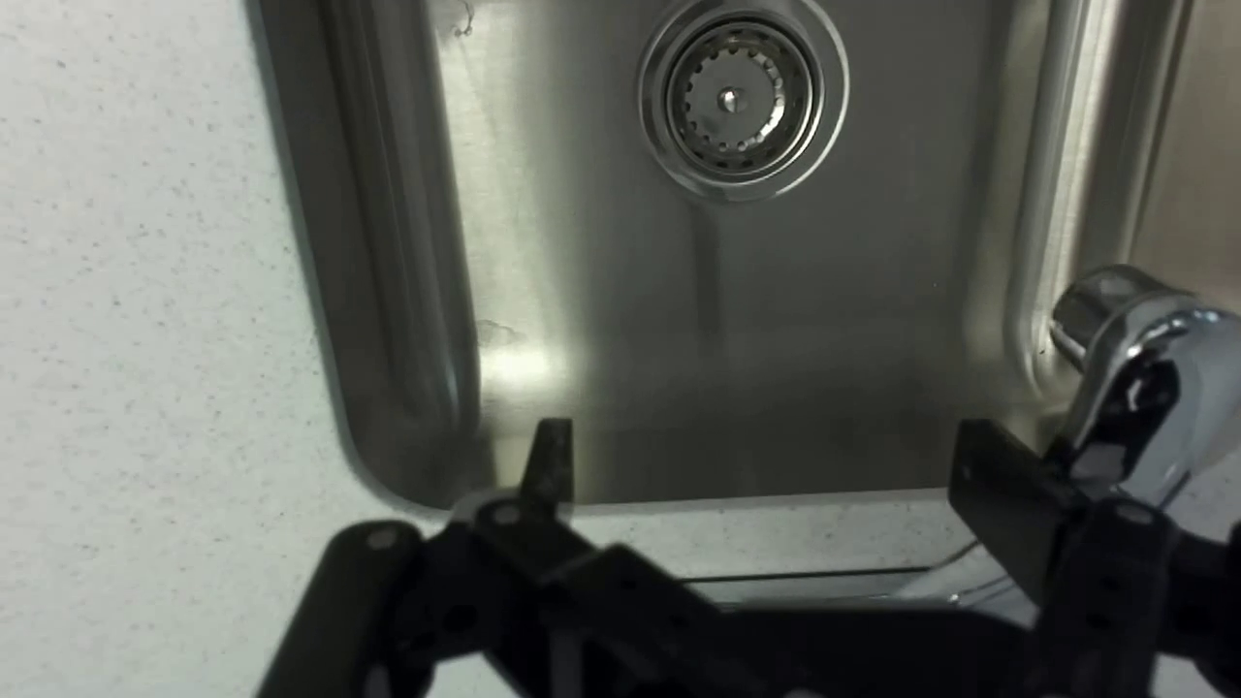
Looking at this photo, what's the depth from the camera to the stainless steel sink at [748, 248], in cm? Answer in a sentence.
The estimated depth of the stainless steel sink at [748, 248] from the camera is 43 centimeters.

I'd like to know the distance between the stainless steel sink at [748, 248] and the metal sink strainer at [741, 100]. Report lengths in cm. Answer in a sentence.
The distance of the stainless steel sink at [748, 248] from the metal sink strainer at [741, 100] is about 9 centimeters.

